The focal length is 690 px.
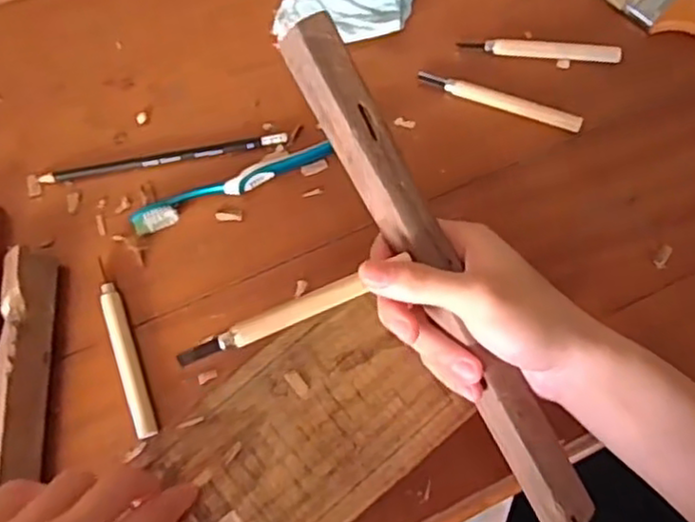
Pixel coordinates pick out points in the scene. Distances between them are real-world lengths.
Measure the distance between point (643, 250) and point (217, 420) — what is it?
31.4 cm

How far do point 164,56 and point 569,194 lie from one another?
32.5cm

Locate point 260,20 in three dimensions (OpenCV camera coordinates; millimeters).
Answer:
(-65, -186, 559)

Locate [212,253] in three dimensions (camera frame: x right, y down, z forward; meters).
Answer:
(-0.092, -0.005, 0.508)

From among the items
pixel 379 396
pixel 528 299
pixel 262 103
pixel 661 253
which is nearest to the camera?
pixel 528 299

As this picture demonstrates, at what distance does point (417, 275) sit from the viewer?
13.75 inches

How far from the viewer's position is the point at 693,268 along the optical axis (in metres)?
0.47

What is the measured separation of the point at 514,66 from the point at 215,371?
32.0 cm

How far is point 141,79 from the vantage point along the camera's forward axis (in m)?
0.56

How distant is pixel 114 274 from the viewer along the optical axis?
0.51m

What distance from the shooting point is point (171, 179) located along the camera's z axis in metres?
0.53

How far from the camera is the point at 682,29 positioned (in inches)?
20.74

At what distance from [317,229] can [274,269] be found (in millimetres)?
42

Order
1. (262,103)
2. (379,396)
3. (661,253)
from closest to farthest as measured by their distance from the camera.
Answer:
(379,396), (661,253), (262,103)

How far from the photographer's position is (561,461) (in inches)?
14.96

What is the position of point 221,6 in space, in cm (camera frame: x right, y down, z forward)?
(-9.5, -19.8, 56.5)

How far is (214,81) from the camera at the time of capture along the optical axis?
1.793 ft

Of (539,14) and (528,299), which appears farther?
(539,14)

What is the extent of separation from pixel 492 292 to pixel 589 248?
17.6 centimetres

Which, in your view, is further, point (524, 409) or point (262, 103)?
point (262, 103)

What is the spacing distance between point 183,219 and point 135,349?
0.10 m

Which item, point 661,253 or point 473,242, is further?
point 661,253

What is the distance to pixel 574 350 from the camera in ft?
1.16
